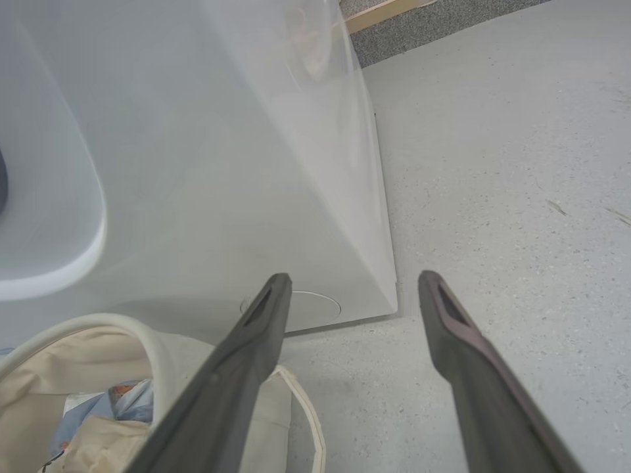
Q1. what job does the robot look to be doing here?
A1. probably handling laundry

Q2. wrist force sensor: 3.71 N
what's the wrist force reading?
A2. 3.71 N

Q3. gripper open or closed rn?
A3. open

Q4. In this picture, how far from the camera is point (494, 228), in centimeters? Just the number.
A4. 39.8

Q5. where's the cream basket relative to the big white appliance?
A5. The basket is on the floor next to the front of the white appliance.

Q6. How far apart are the washing machine at (231, 165) and point (171, 69) in real space, point to point, in centimeters? Just the number.
A6. 5.8

